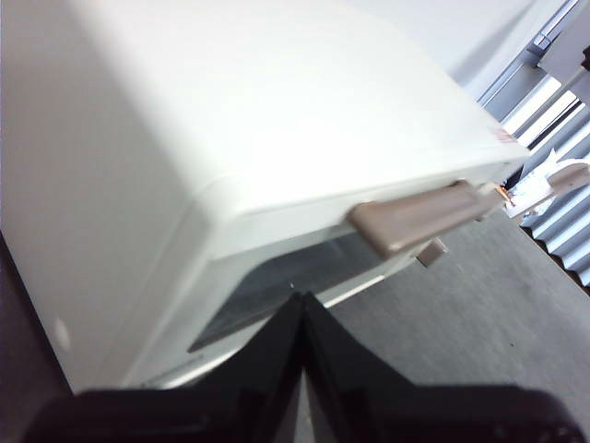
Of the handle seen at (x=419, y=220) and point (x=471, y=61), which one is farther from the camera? point (x=471, y=61)
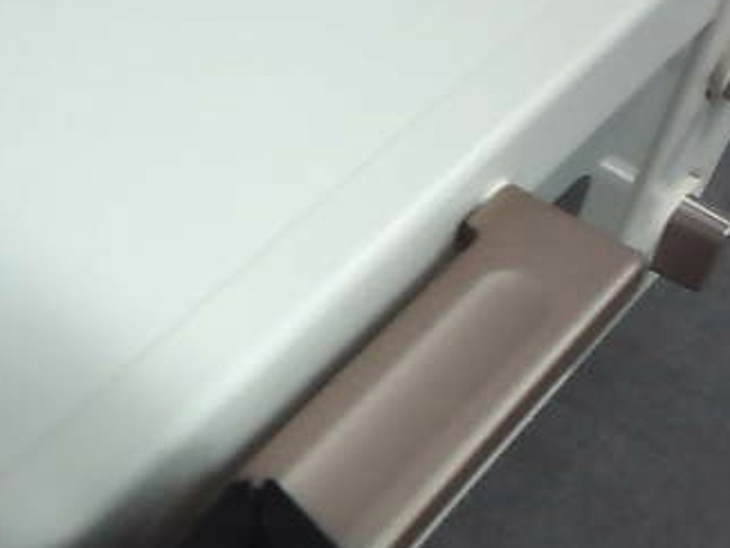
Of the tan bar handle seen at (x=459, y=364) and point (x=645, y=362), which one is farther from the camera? point (x=645, y=362)
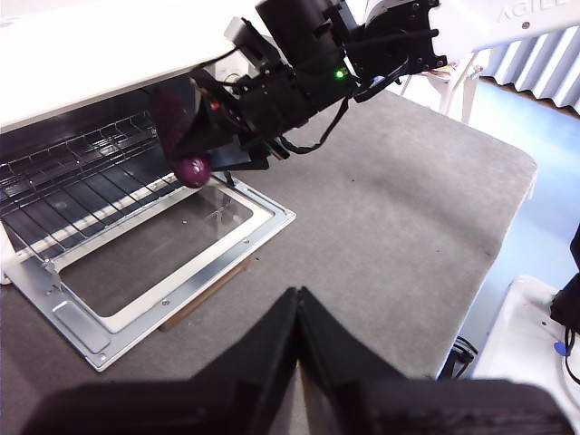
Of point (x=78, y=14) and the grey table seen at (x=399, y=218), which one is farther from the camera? the grey table seen at (x=399, y=218)
